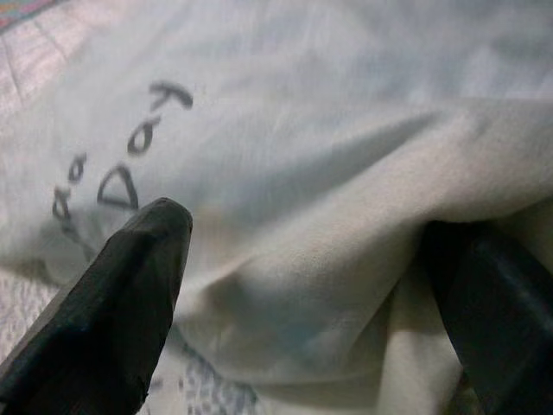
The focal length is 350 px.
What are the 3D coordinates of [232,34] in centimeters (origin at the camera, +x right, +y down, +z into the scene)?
(-1.7, -6.7, 13.7)

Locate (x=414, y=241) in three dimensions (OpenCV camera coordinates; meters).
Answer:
(0.031, 0.008, 0.080)

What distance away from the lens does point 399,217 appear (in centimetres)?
7.4

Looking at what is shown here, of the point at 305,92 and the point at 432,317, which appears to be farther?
the point at 305,92

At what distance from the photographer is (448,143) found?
72 mm

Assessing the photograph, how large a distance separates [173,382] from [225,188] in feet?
0.41

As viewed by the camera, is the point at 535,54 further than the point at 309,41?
No

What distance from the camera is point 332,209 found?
0.09 meters

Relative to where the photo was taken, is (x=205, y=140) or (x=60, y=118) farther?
(x=60, y=118)

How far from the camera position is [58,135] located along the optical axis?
17.4cm

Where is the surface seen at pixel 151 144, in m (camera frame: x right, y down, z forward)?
(-0.047, -0.022, 0.132)

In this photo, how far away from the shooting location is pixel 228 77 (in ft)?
0.42

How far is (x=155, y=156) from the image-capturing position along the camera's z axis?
129 millimetres

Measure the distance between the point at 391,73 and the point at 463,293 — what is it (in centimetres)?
6.6

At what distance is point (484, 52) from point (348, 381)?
0.364 feet

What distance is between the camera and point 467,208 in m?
0.07

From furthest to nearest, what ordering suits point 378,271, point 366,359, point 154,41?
point 154,41
point 366,359
point 378,271

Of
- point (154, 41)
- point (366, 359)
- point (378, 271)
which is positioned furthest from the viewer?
point (154, 41)

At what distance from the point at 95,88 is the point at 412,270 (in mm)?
164

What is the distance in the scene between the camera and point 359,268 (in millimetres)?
83

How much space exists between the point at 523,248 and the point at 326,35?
0.293 ft

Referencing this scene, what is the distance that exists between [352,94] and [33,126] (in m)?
0.18

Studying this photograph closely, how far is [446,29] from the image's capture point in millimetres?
109
